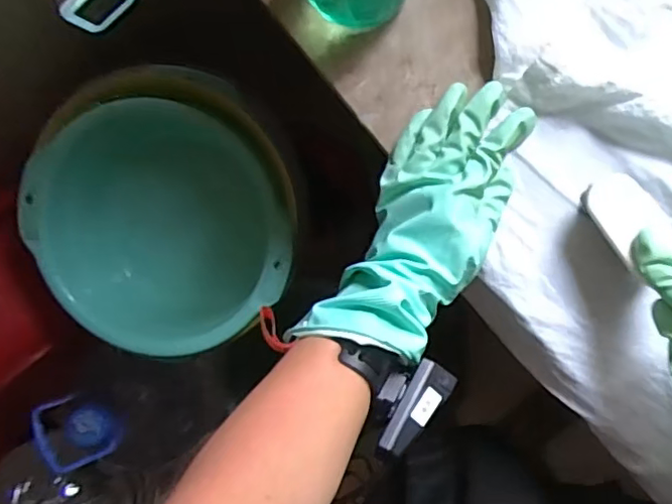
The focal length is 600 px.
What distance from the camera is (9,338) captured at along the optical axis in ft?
4.781

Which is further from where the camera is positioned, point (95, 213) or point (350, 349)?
point (95, 213)

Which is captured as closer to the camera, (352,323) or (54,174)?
(352,323)

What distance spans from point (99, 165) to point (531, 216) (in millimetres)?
566

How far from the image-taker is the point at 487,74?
0.463 m

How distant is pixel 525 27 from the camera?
438 millimetres

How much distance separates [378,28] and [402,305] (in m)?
0.236

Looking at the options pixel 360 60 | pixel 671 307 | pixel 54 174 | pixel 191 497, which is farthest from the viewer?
pixel 54 174

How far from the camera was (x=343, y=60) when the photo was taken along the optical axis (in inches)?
19.31

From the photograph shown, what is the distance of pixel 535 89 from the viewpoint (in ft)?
1.446

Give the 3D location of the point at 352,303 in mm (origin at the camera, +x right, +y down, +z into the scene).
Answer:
(12, 35, 395)

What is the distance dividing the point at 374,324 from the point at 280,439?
9.9 cm

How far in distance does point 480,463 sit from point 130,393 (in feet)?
2.382

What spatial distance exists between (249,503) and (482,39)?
14.48 inches

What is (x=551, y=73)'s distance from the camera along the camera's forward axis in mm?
428

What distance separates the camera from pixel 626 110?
0.418m

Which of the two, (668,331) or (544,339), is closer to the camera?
(668,331)

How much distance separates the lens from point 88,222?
2.649 ft

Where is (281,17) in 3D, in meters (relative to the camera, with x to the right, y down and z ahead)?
(-0.039, -0.184, 0.500)

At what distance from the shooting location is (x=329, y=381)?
356 millimetres

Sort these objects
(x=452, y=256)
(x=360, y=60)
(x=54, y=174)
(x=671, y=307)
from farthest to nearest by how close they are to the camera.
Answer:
1. (x=54, y=174)
2. (x=360, y=60)
3. (x=452, y=256)
4. (x=671, y=307)

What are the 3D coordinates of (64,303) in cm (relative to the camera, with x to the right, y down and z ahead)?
(-32.1, 6.6, 78.8)

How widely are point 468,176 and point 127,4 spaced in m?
0.463
